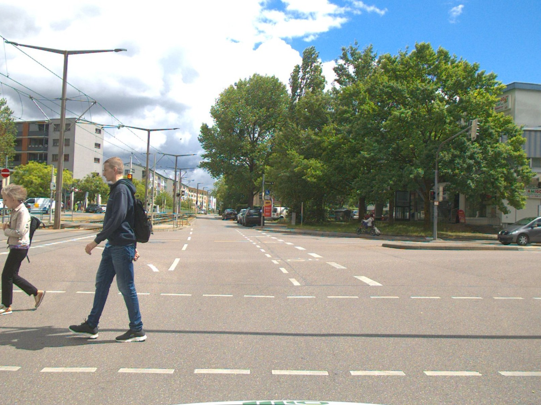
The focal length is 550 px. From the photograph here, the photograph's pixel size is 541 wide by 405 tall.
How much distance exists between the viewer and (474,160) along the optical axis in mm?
35080

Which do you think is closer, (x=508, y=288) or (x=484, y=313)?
(x=484, y=313)

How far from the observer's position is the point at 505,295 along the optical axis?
9402mm

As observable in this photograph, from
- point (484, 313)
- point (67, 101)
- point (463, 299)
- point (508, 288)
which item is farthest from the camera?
point (67, 101)

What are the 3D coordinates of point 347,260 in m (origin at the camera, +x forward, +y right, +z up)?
(15.77, 2.20, -1.58)

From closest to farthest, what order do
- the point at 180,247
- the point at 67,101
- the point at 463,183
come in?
the point at 180,247 < the point at 67,101 < the point at 463,183

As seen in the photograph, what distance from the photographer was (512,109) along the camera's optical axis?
40868 millimetres

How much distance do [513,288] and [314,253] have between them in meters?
7.80

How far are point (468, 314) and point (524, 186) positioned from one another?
3764 cm

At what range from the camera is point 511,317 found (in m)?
7.59

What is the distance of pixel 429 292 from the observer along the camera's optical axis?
984 cm

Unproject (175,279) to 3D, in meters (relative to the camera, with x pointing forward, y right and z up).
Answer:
(10.76, -1.87, -1.45)

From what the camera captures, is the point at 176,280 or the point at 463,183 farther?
the point at 463,183

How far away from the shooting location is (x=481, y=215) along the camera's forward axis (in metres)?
47.6

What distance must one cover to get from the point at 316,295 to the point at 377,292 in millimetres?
1188

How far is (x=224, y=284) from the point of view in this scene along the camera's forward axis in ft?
33.6

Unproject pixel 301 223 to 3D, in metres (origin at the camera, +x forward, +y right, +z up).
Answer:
(45.85, 2.61, -1.72)

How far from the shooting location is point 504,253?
18.6 m

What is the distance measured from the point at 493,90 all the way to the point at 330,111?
47.4 ft

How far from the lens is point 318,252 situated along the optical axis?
18.3 meters

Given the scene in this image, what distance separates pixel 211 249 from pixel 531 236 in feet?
62.3

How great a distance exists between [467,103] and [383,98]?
6071 mm
